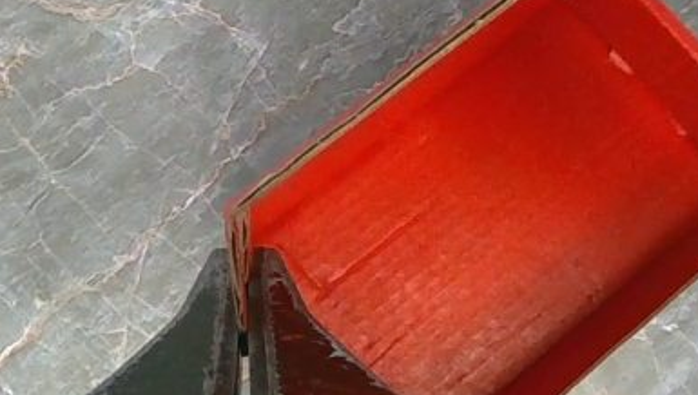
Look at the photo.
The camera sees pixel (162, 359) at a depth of 92 mm.
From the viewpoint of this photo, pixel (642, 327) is 216 mm away.
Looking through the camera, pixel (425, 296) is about 224 mm away.
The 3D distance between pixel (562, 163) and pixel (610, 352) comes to 53 mm.
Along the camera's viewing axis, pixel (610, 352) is 215 mm out.
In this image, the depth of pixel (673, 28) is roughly 215 mm.
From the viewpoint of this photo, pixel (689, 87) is 223 mm away.
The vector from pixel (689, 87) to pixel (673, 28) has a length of 18 mm.
